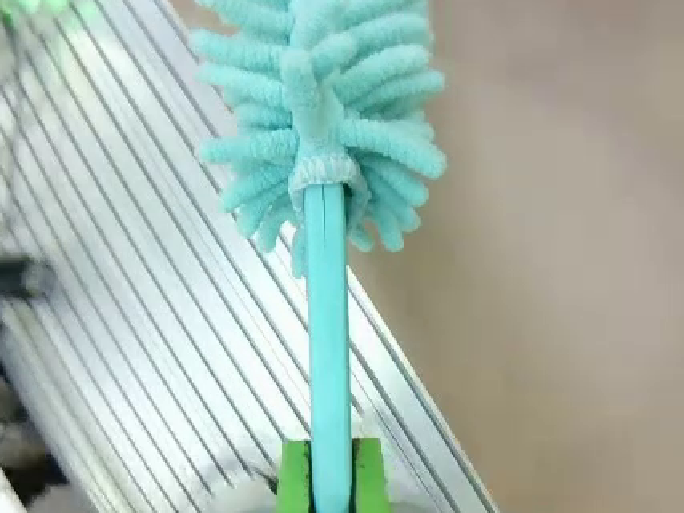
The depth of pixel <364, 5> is 14.5 centimeters.
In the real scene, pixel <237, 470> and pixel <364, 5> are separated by 51.8 centimeters, point to point.
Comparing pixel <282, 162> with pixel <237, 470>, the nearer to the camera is pixel <282, 162>.
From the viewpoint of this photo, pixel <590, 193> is 36.2 centimeters away.
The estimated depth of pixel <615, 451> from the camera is 36.5 centimeters.
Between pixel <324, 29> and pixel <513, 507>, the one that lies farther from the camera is pixel <513, 507>.
